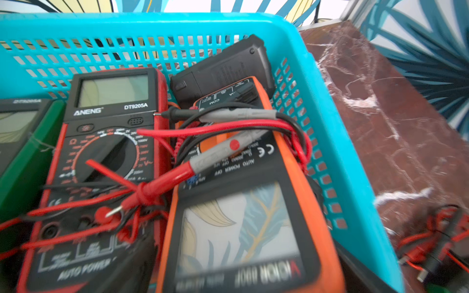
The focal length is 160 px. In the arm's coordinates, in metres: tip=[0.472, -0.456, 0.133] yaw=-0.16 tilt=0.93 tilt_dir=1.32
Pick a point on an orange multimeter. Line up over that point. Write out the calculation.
Orange multimeter: at (241, 203)
Going straight down, the gripper lands at: (234, 238)
Gap right in the image ≈ 0.002 m
Gap up in the image ≈ 0.015 m
Image right, in the arm's axes = (cos(yaw), sin(yaw)) = (cos(-0.16), sin(-0.16)) = (0.987, -0.159)
Image up, in the arm's axes = (-sin(yaw), cos(yaw)) = (0.159, 0.987)
Move = gap right × image right + gap up × image up = 0.002 × (0.987, -0.159) + 0.015 × (0.159, 0.987) = (0.004, 0.014) m
New position = tip + move = (0.472, -0.456) + (0.004, 0.014) = (0.476, -0.442) m
Length of the move = √(0.004² + 0.014²) = 0.015 m
Lined up to begin with (within 0.02 m)? 0.015 < 0.02, so yes
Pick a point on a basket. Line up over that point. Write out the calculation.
Basket: at (342, 127)
Going straight down, the gripper lands at: (234, 238)
Gap right in the image ≈ 0.090 m
Gap up in the image ≈ 0.076 m
Image right, in the arm's axes = (cos(yaw), sin(yaw)) = (cos(-0.16), sin(-0.16)) = (0.987, -0.159)
Image up, in the arm's axes = (-sin(yaw), cos(yaw)) = (0.159, 0.987)
Move = gap right × image right + gap up × image up = 0.090 × (0.987, -0.159) + 0.076 × (0.159, 0.987) = (0.101, 0.061) m
New position = tip + move = (0.472, -0.456) + (0.101, 0.061) = (0.573, -0.395) m
Length of the move = √(0.101² + 0.061²) = 0.118 m
Lined up to begin with (within 0.02 m)? 0.118 ≥ 0.02, so no
